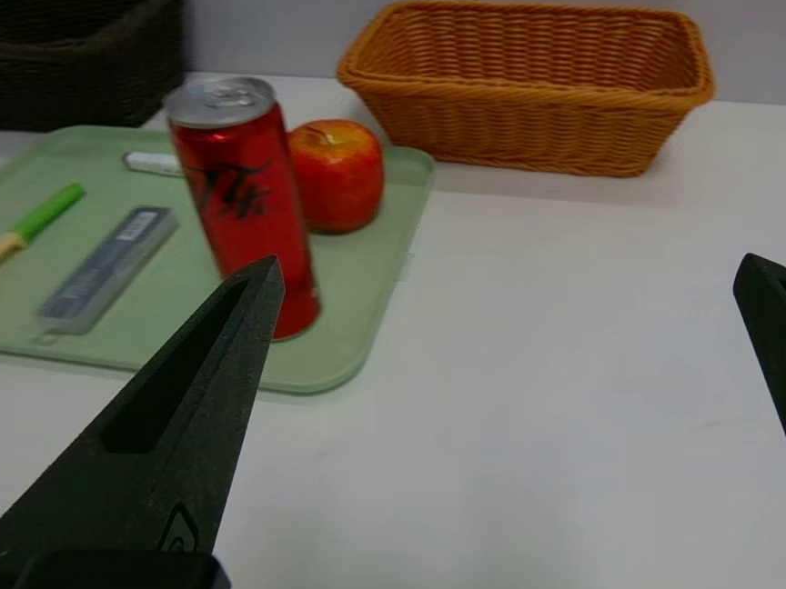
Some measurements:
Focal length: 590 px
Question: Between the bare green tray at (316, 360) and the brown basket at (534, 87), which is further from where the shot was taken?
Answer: The brown basket.

